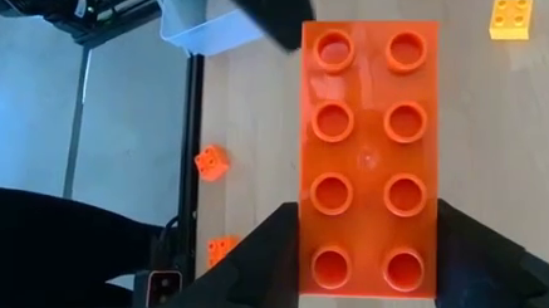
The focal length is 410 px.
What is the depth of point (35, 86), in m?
2.510
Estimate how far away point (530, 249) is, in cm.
32.7
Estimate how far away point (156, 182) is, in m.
1.820
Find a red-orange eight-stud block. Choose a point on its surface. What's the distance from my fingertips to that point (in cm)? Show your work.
Where the fingertips would meet: pixel (363, 222), depth ≈ 10.9 cm
Red-orange eight-stud block: pixel (371, 160), depth ≈ 9.3 cm
Forward = object depth - fingertip depth = 9.3 - 10.9 = -1.6 cm
Right of the fingertips ≈ 0.0 cm
Down from the fingertips ≈ -1.7 cm
Distance = sqrt(forward^2 + right^2 + down^2) = sqrt((-1.6)^2 + 0.0^2 + (-1.7)^2) = 2.3 cm
